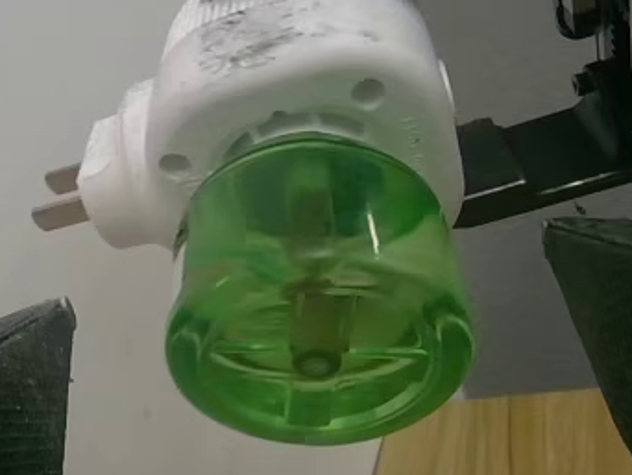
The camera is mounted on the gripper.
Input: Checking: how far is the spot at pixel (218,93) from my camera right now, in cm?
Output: 10.7 centimetres
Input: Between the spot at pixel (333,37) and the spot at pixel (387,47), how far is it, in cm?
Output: 0.8 centimetres
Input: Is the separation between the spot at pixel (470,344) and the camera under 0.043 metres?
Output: No
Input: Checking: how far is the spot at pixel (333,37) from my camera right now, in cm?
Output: 10.5 centimetres
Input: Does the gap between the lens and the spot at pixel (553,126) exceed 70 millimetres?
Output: Yes
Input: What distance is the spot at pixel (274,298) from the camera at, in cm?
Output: 9.9 centimetres
